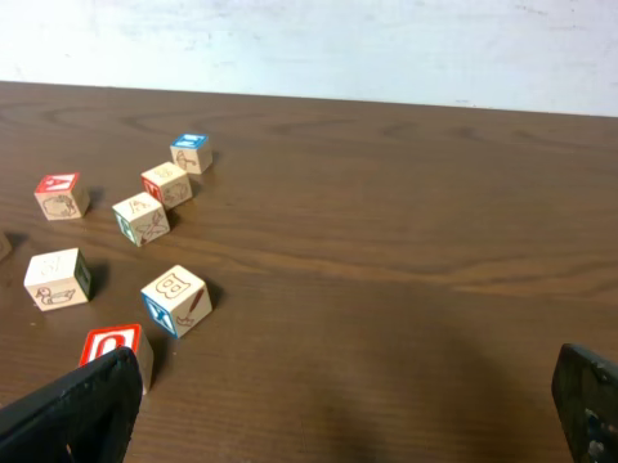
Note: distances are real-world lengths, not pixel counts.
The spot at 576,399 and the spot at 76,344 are 11 in apart.
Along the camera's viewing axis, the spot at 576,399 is 3 in out.
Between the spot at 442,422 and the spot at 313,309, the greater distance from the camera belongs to the spot at 313,309.
